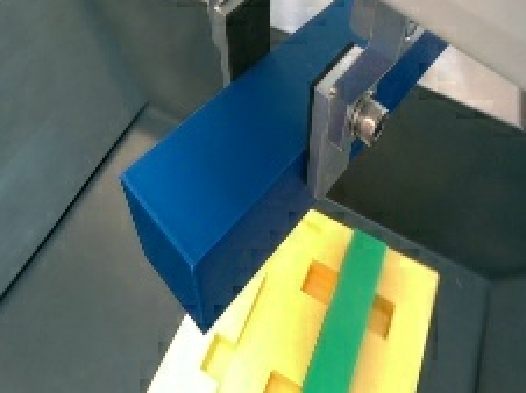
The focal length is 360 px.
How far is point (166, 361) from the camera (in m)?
0.358
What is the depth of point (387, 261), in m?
0.402
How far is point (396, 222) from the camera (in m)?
0.471
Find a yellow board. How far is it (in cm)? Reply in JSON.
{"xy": [215, 370], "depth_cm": 36.9}
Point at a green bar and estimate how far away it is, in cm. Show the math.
Location: (338, 356)
Endpoints: (310, 361), (353, 373)
Apparent size = √((353 - 310)² + (373 - 361)²) = 45 px
Actual size ≈ 3.9 cm
Distance from the camera = focal length × actual size / apparent size = 360 × 3.9 / 45 = 31.2 cm
